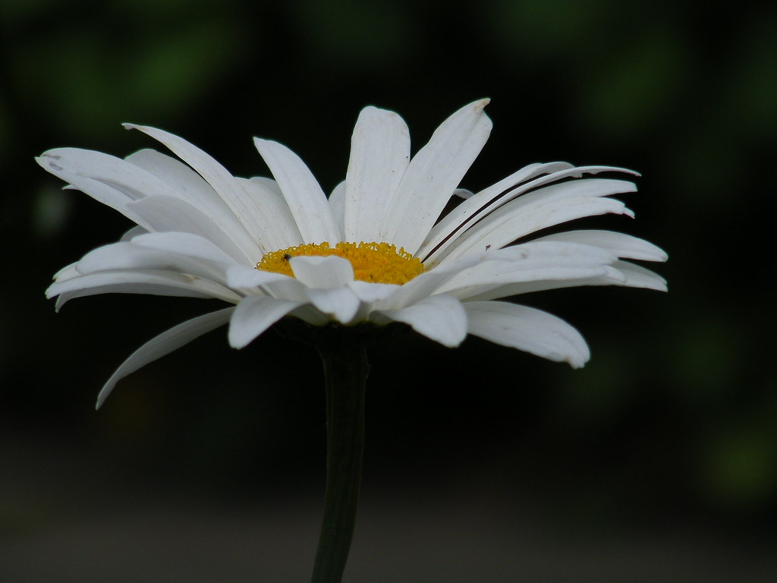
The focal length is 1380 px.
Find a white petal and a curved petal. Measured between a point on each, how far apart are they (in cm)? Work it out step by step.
White petal: at (511, 193), depth: about 17.3 cm
Curved petal: at (434, 175), depth: about 19.1 cm
Offset in the image plane: about 1.0 cm
Depth offset = 19.1 - 17.3 = 1.8 cm
Distance = sqrt(offset in the image plane^2 + depth offset^2) = sqrt(1.0^2 + 1.8^2) = 2.1 cm
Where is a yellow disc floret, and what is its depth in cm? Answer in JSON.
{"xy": [359, 258], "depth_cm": 17.8}
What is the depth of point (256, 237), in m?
0.189
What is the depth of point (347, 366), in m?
0.163
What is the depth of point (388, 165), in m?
0.196
